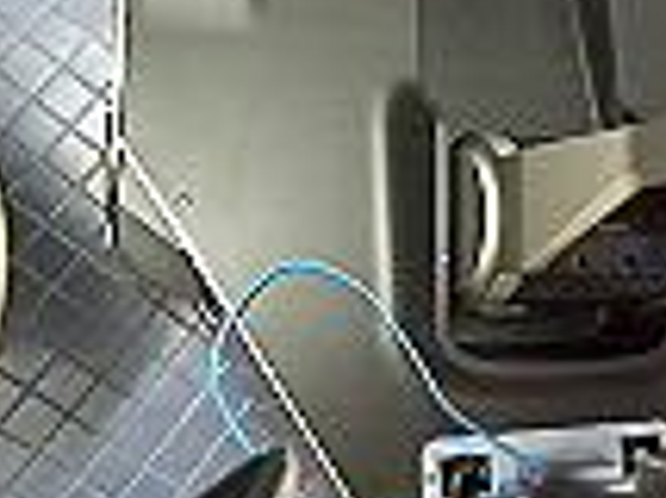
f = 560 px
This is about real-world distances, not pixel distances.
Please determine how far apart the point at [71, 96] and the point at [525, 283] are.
56.9 centimeters.
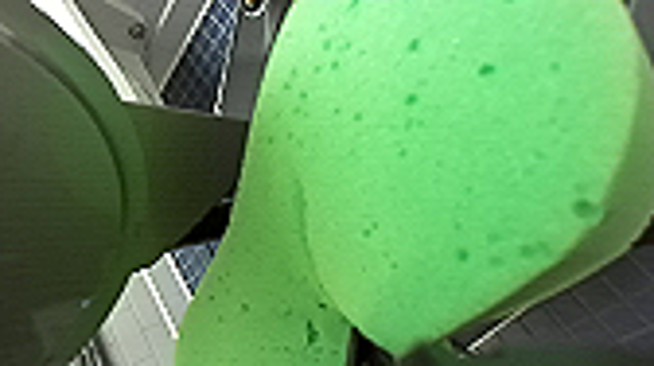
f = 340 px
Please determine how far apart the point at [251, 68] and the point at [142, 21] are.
67.3 centimeters.
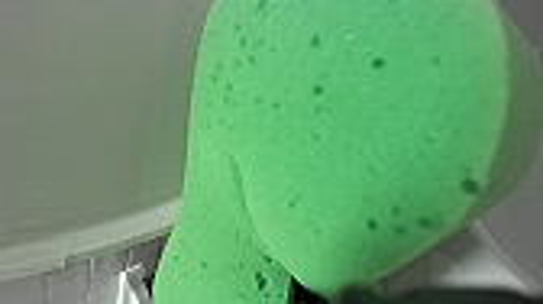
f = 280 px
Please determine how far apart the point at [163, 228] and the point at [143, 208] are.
1.8 centimeters.
